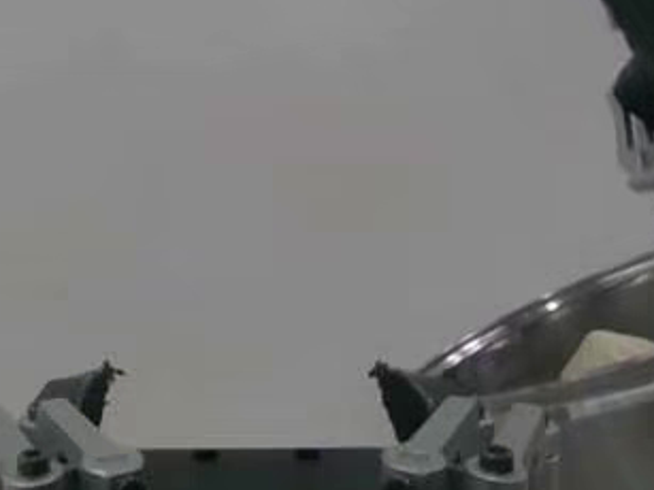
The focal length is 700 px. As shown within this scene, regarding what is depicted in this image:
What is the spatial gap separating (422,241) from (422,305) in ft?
0.207

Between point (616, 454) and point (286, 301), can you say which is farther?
point (286, 301)

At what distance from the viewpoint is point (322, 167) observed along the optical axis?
2.322 feet

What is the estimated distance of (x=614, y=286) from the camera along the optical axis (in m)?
0.542

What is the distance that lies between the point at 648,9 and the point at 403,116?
15.78 inches

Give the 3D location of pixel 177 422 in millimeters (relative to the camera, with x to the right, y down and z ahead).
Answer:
(-143, 168, 657)

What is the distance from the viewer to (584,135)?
2.542ft

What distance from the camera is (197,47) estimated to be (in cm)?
68.4

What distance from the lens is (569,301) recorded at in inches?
21.41

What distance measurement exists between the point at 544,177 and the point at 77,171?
0.471 metres

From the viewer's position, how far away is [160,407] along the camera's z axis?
2.147 feet

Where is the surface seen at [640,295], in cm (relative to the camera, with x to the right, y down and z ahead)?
(21.5, 3.4, 53.5)

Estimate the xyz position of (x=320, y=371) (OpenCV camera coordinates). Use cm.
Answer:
(-1.0, 12.2, 69.2)

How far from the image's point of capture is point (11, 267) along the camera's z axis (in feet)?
2.041

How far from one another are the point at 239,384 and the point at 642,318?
1.125 feet

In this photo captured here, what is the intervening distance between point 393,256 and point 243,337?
168mm

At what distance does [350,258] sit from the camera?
0.707 m

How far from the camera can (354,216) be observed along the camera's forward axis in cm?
71.1

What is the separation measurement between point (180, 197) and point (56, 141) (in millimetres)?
131

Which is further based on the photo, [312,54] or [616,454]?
[312,54]

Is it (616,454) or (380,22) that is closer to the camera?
(616,454)
